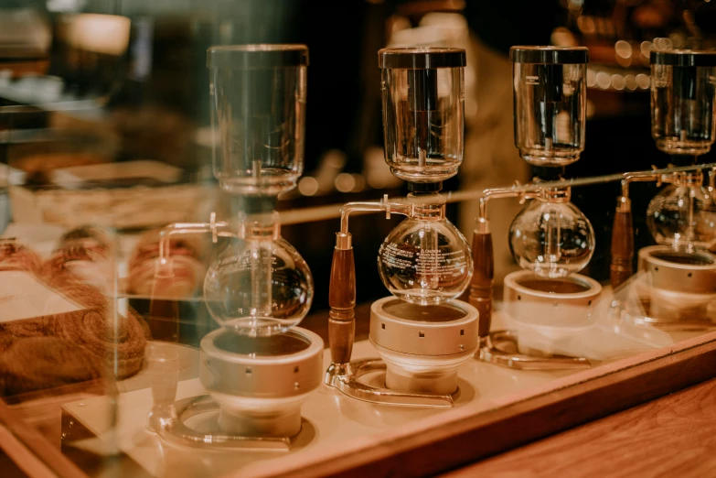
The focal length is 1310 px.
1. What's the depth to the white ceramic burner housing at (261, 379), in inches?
Looks like 43.6 inches.
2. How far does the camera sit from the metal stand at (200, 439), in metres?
About 1.115 metres.
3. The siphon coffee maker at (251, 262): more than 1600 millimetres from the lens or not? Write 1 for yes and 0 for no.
0
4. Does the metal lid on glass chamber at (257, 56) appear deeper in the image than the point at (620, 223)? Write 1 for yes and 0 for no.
0
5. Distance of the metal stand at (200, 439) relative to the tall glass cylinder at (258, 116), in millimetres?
Close to 279 millimetres.
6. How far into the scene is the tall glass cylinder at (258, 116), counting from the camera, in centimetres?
112.6 centimetres from the camera.
